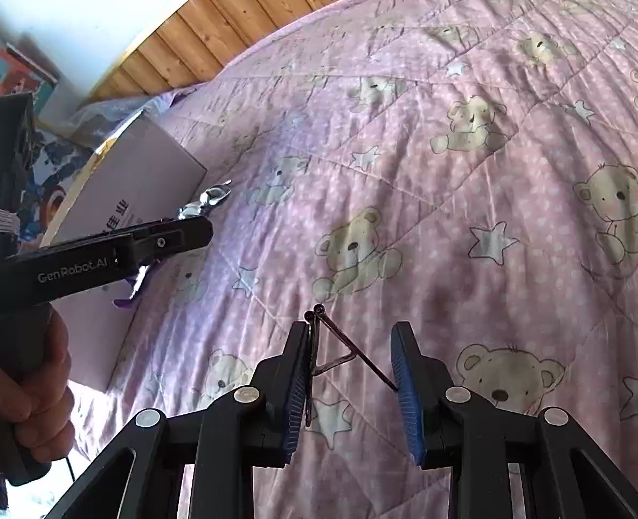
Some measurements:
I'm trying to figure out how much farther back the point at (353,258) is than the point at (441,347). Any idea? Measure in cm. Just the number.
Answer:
6
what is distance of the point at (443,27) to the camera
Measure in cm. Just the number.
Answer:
30
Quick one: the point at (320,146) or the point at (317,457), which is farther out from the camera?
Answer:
point at (320,146)
